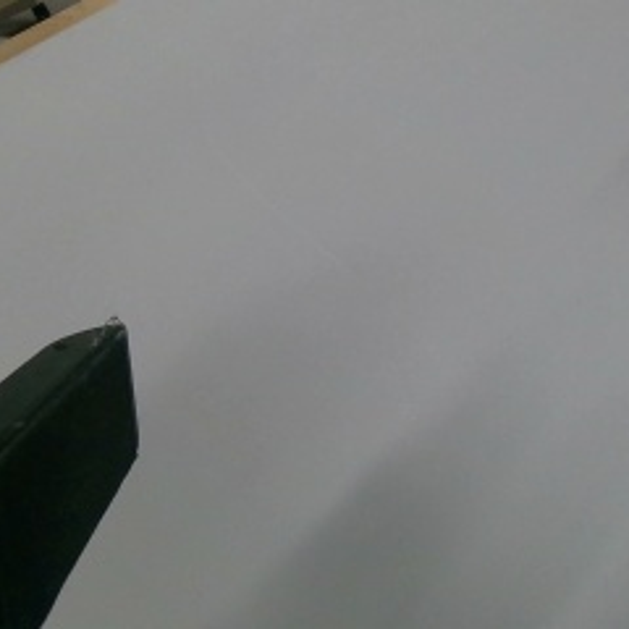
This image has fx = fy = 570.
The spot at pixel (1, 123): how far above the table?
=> It's 0.0 cm up.
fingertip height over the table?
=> The tips are 5.4 cm up.
